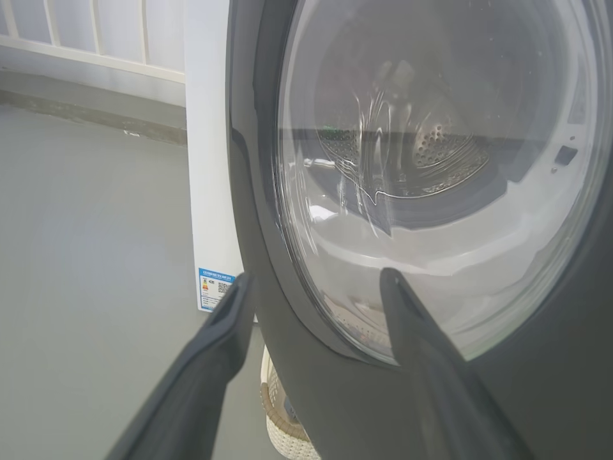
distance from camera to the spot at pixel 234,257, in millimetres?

515 millimetres.

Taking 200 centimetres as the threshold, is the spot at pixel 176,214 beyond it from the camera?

No.

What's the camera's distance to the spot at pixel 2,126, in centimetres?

108.3 centimetres.

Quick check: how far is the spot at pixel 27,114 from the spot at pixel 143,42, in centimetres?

53.8 centimetres.

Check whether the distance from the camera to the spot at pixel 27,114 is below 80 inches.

Yes.

